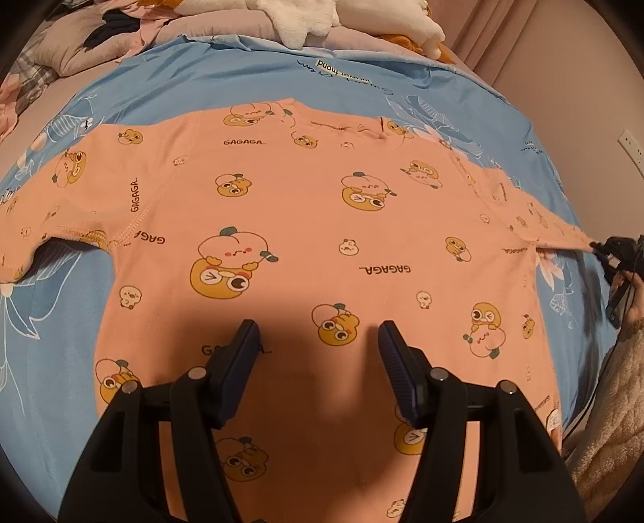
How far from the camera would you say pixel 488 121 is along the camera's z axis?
429mm

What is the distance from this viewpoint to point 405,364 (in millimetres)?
80

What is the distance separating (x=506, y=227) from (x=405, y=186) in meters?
0.133

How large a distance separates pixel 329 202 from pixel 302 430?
140mm

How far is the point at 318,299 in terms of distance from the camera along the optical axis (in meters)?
0.131

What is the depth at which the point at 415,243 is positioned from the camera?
16.9 centimetres

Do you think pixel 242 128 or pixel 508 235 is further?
pixel 508 235

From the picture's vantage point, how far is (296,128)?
0.206 m

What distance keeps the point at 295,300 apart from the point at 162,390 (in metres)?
0.079

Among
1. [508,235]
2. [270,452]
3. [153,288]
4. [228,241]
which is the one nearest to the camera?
[270,452]

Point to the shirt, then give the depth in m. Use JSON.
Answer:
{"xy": [322, 225], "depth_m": 0.156}

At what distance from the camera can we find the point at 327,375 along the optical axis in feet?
0.368

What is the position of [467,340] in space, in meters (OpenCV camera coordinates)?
(0.098, 0.052, 0.141)

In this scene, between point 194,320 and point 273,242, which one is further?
point 273,242

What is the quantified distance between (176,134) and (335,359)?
215mm

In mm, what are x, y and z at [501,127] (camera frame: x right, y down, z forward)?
(461, -352, 440)

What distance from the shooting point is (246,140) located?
18.1cm

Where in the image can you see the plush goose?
[342,15]

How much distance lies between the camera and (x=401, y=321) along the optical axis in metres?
0.137
